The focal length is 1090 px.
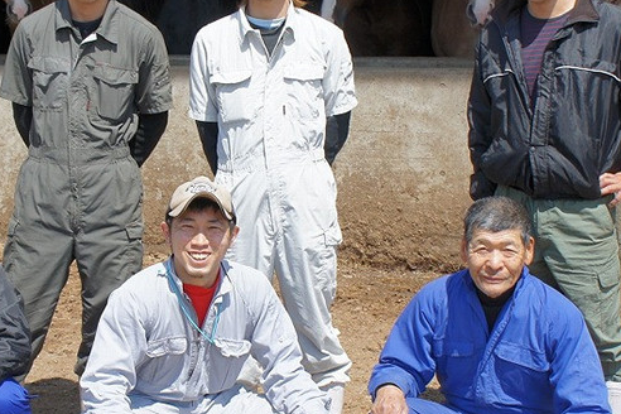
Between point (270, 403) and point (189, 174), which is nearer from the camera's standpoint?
point (270, 403)

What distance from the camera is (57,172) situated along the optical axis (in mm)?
3079

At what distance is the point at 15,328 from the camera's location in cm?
273

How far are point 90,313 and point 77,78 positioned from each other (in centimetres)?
68

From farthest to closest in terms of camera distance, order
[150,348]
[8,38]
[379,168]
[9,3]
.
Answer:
[8,38]
[9,3]
[379,168]
[150,348]

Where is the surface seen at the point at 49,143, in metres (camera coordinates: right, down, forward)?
(-0.75, -0.18, 3.10)

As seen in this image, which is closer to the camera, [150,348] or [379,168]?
[150,348]

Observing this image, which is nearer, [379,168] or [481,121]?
[481,121]

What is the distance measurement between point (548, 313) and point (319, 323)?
68 cm

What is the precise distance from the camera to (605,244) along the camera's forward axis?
2.90m

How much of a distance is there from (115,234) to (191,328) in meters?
0.55

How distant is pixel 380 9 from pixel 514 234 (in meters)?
4.55

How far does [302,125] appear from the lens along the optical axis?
299 centimetres

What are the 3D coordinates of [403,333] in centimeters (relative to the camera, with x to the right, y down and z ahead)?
(22, 31, 266)

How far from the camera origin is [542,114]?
281 centimetres

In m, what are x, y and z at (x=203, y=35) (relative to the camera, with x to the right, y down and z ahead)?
(-0.30, -0.48, 3.05)

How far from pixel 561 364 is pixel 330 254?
2.40 ft

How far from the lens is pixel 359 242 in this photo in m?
5.26

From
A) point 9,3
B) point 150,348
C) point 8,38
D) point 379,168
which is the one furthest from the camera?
point 8,38

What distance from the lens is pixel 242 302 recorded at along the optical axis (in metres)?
2.69

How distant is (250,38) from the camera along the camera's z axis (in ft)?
9.82

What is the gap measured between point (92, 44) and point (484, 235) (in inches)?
50.4

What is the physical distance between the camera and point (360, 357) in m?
4.10
